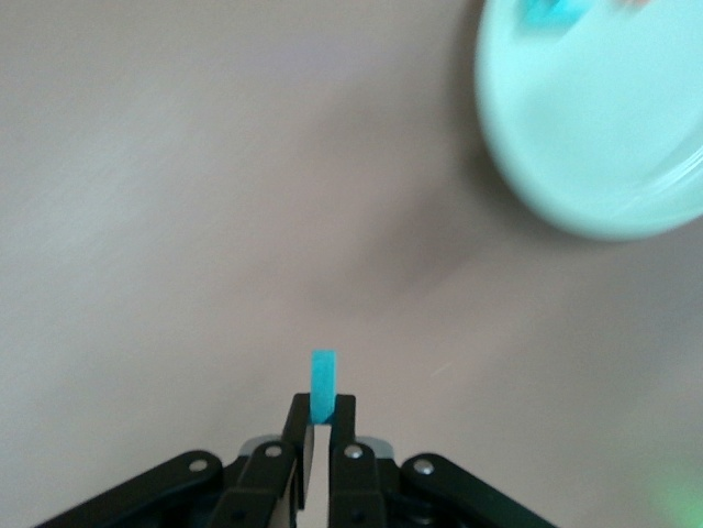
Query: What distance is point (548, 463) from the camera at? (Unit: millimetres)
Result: 330 millimetres.
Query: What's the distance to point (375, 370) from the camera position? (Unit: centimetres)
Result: 28.7 centimetres.
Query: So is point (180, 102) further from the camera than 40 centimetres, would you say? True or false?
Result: False.
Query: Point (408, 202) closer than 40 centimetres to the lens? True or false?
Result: True.
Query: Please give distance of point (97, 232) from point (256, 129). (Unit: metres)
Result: 0.108 metres.
